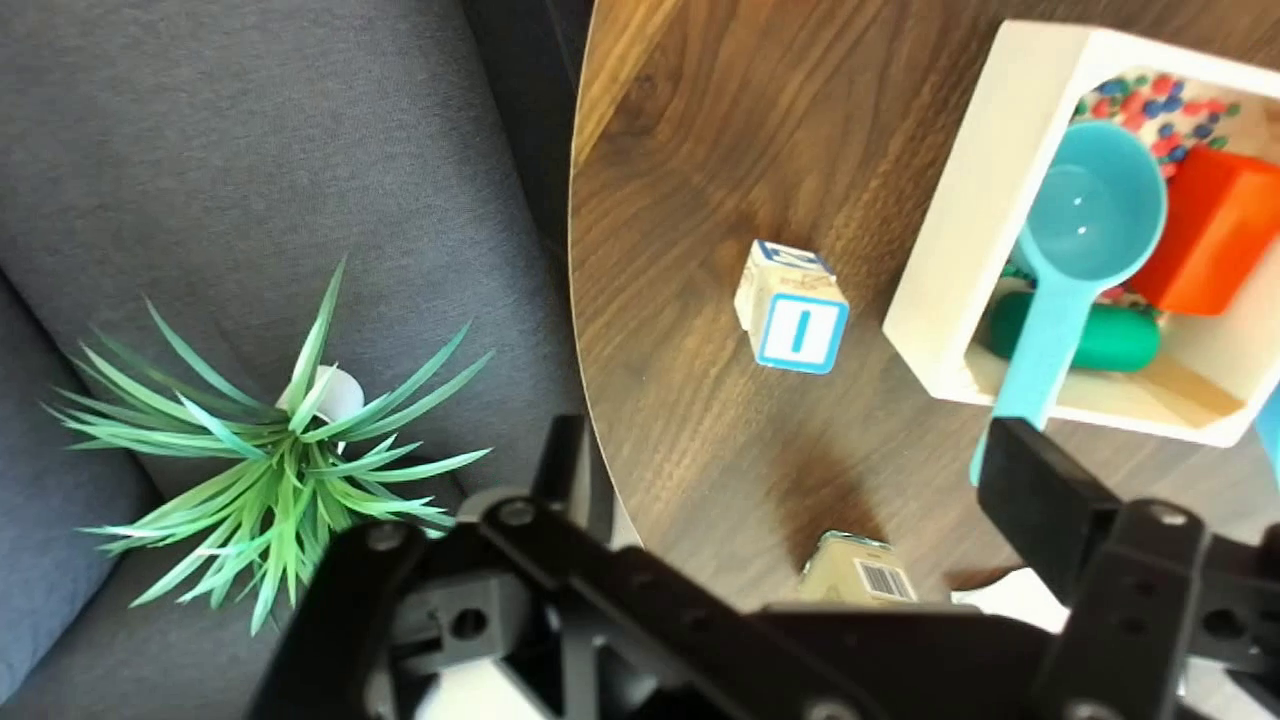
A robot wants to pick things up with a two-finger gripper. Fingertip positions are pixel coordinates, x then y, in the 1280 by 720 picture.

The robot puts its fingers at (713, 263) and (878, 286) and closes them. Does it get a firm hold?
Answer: Yes

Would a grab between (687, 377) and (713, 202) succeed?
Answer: No

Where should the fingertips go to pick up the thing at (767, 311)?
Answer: [[722, 345], [862, 266]]

